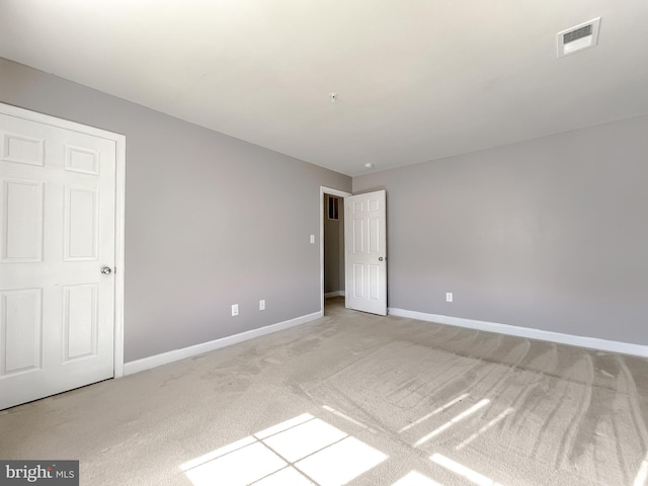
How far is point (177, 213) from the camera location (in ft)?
9.12

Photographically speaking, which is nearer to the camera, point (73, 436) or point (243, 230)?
point (73, 436)

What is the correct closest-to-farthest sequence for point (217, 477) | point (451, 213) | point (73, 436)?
1. point (217, 477)
2. point (73, 436)
3. point (451, 213)

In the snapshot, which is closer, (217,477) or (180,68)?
(217,477)

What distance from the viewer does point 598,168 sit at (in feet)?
9.85

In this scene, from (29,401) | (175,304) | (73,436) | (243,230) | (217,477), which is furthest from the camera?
(243,230)

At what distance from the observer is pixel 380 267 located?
14.9 ft

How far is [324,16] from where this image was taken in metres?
1.58

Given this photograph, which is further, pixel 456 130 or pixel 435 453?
pixel 456 130

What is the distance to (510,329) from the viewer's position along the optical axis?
138 inches

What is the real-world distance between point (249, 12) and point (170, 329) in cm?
266

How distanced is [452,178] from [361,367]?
9.61 feet

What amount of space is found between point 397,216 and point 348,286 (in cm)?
151

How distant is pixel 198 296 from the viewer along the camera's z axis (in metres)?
2.93

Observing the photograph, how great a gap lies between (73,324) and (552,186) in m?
4.95

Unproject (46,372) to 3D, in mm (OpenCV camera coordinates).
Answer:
(-2070, 961, 2068)

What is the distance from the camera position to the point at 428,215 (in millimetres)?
4230

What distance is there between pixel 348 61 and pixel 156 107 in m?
1.86

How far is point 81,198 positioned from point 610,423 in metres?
4.05

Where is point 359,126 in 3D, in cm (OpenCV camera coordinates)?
(39, -126, 299)

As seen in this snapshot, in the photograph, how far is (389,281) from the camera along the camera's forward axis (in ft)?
15.1

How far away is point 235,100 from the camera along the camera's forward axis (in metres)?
2.47

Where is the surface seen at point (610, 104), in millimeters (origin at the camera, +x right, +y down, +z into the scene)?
(2649, -1280, 2572)
